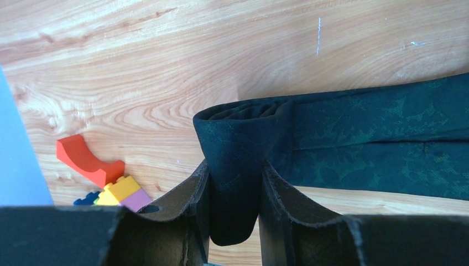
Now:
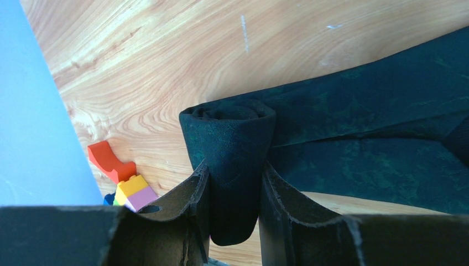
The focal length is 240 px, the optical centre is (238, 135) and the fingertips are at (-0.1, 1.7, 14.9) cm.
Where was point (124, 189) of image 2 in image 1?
[114, 192]
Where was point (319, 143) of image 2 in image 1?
[384, 144]
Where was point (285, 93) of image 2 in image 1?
[357, 96]
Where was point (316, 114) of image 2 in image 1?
[388, 116]
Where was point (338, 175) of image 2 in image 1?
[396, 173]
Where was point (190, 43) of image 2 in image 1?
[245, 36]
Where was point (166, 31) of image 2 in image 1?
[213, 18]
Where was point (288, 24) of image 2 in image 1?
[371, 34]
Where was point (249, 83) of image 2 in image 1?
[312, 84]
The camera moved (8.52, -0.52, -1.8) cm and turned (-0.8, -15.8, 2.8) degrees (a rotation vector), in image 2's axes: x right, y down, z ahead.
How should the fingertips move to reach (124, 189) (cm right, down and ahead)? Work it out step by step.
Match in image 1: (114, 192)
Lens distortion: small
With the camera's turn undone = (114, 192) rotated by (0.8, 15.8, -2.8) degrees = (192, 187)
Disparity in x = 192 − 124 = 68 px
Pixels from centre = 192 − 238 = -46 px
Depth = (focal length × move right − pixels from centre × move ahead) / disparity = (240 × 8.52 − (-46) × (-1.8)) / 68 = (2044.8 − 82.8) / 68 = 1962 / 68 = 28.9 cm
Right of the camera ≈ -13.9 cm
Down from the camera ≈ 6.5 cm
From the fingertips = (right, down, depth) − fingertips = (-13.9, 6.5, 28.9) − (-0.1, 1.7, 14.9) = (-13.8, 4.8, 14.0) cm
If I closed now, would that point be between the fingertips? no
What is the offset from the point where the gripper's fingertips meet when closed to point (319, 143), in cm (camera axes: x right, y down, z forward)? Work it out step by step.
Match in image 1: (384, 144)
Lens distortion: small
With the camera's turn undone = (384, 144) rotated by (0.8, 15.8, -2.8) degrees = (497, 132)
Disparity in x = 497 − 319 = 178 px
Pixels from centre = 497 − 238 = 259 px
Depth = (focal length × move right − pixels from centre × move ahead) / disparity = (240 × 8.52 − 259 × (-1.8)) / 178 = (2044.8 − (-466.2)) / 178 = 2511 / 178 = 14.1 cm
Right of the camera = (x − centre x) × depth / focal length = (319 − 238) × 14.1 / 240 = 4.8 cm
Down from the camera = (y − centre y) × depth / focal length = (143 − 135) × 14.1 / 240 = 0.5 cm
From the fingertips = (right, down, depth) − fingertips = (4.8, 0.5, 14.1) − (-0.1, 1.7, 14.9) = (4.9, -1.2, -0.8) cm
If I closed now, would that point be between the fingertips? maybe
